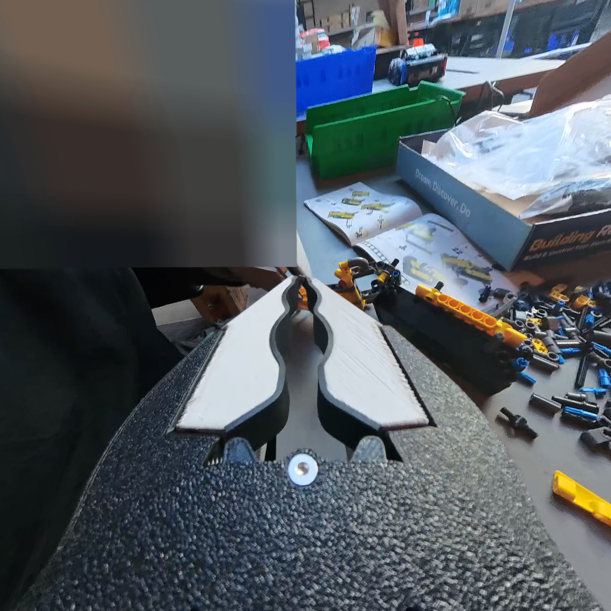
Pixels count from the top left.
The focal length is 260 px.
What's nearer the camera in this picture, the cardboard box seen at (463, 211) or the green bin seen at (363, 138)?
the cardboard box
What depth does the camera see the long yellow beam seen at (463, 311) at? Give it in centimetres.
18.2 cm
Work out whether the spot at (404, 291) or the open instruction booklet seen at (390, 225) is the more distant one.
the open instruction booklet seen at (390, 225)
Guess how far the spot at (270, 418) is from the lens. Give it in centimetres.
6.9 cm
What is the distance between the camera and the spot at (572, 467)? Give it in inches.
6.5 in
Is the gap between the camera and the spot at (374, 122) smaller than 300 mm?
no
